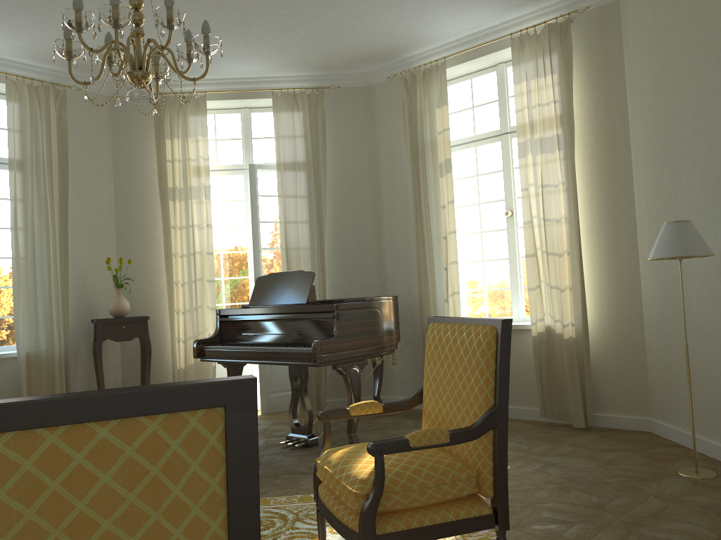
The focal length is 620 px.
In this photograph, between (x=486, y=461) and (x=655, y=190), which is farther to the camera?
(x=655, y=190)

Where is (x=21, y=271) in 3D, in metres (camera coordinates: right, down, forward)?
(-3.12, 0.01, 5.75)

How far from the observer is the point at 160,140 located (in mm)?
6529

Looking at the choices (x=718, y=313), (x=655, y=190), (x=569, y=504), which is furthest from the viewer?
(x=655, y=190)

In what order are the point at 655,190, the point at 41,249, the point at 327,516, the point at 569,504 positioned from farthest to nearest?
the point at 41,249 > the point at 655,190 > the point at 569,504 > the point at 327,516

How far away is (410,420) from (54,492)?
5200mm

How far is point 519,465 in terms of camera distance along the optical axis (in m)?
4.20

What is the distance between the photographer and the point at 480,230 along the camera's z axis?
6302mm

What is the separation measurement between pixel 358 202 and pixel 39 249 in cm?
318

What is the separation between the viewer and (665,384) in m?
4.70

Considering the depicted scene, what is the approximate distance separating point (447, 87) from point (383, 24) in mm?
1248

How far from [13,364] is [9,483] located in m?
5.65

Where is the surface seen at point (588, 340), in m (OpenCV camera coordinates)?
(1.87, 0.58, 5.13)

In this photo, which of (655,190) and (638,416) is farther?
(638,416)

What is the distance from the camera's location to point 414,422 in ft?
19.0

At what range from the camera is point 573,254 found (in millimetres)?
5182

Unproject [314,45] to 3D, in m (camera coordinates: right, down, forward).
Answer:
(-0.44, -2.13, 5.92)

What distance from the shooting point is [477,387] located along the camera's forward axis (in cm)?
240

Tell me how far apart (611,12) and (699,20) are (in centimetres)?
119

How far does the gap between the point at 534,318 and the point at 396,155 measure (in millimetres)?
2344

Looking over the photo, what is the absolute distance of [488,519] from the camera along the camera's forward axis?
7.48 feet

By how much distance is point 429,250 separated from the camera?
6150 mm

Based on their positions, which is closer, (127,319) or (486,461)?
(486,461)
